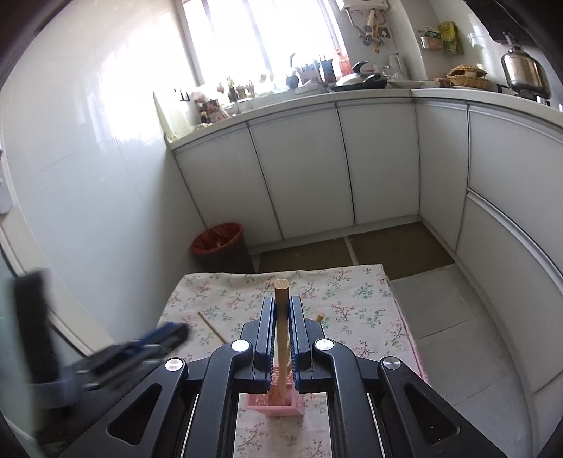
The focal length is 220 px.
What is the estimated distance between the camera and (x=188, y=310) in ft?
1.826

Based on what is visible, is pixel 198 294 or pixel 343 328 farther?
pixel 198 294

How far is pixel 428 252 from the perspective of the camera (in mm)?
924

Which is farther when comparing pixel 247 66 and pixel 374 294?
pixel 247 66

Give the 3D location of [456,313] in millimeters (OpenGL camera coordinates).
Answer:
(682, -259, -624)

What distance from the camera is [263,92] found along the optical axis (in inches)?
47.44

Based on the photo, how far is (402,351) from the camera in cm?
34.2

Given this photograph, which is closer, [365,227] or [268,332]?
[268,332]

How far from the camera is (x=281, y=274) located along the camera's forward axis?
0.598 metres

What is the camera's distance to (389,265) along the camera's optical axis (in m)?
0.943

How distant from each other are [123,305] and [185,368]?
65.4 cm

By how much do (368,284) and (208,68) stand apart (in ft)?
5.557

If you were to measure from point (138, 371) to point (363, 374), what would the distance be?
13.2cm

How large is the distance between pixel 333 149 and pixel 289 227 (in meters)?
0.463

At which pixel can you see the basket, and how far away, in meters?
(274, 401), 0.262 meters

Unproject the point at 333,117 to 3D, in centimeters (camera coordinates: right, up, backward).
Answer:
(22.0, 56.7, -80.6)

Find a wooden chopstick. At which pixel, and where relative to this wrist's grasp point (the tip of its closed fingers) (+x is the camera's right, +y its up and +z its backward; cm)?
[281,310], offset (-0.2, 0.1, 1.2)

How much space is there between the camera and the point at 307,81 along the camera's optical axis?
3.614 ft

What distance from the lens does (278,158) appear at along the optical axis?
3.043ft
